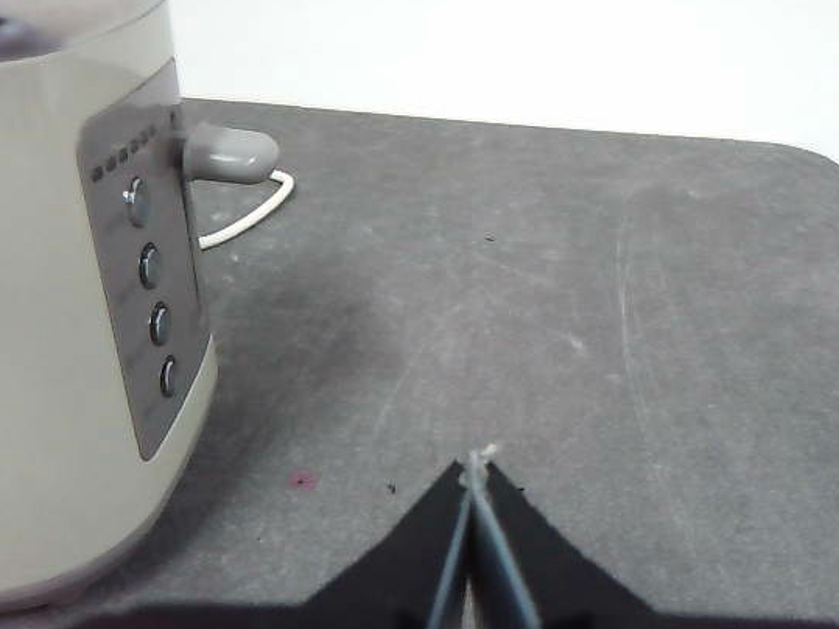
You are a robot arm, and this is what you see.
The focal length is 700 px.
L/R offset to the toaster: 11cm left.
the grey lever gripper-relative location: 9cm left; 4cm up; 13cm forward.
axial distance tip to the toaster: 7cm.
